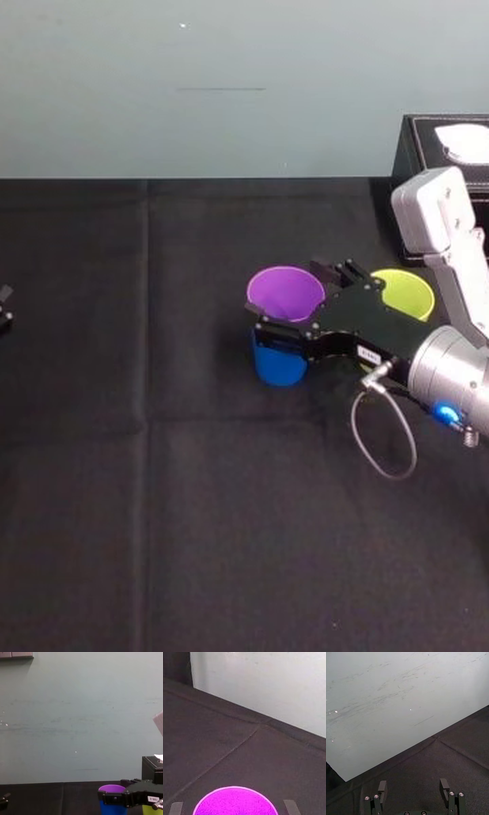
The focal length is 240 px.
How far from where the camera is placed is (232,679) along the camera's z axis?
2.803 ft

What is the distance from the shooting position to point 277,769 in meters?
0.36

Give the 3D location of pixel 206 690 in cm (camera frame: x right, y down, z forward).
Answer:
(-15.2, -17.0, 96.4)

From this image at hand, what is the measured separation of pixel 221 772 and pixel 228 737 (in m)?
0.09

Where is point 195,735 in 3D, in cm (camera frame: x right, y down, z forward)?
(-8.6, 0.3, 41.9)

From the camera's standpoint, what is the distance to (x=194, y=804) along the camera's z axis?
29.7 centimetres

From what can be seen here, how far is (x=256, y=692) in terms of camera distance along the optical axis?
812mm

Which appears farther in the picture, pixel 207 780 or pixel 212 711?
pixel 212 711

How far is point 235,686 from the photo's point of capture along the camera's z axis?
2.818ft

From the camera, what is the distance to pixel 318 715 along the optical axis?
2.330 ft

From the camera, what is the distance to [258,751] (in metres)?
0.39

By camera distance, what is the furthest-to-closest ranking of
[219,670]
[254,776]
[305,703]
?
[219,670], [305,703], [254,776]

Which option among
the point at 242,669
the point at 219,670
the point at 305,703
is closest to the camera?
the point at 305,703

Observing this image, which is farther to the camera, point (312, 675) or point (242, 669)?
point (242, 669)

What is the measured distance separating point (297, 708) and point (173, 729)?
1.413 feet

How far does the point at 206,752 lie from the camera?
0.38m

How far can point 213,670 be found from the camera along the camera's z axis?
35.15 inches

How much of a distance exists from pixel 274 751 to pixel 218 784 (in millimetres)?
112

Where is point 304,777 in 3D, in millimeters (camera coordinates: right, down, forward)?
(82, 61, 349)

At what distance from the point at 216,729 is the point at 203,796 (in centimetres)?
15.4

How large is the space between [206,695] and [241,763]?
0.24 metres

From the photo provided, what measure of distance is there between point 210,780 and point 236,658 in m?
0.56

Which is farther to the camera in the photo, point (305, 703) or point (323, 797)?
point (305, 703)
